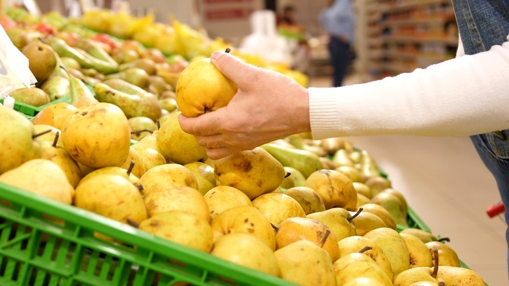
[request] How far does the pear at [181, 229] sit from the point at [421, 113]? Report lengths in centimeters.
[reply] 34.0 cm
[request] how far apart the point at [502, 25] and the point at [100, 198]
Report lengths in centimeters.
[reply] 60.5 cm
[request] Depth estimate for the pear at [181, 229], please. Report lengths in centimeters.
[reply] 90.7 cm
[request] How far back from the lens is the point at [502, 25]? Report lengths in centimeters.
[reply] 108.0 cm
[request] Let me know whether the point at [100, 198] is farther from the camera than 58 cm.
[reply] Yes
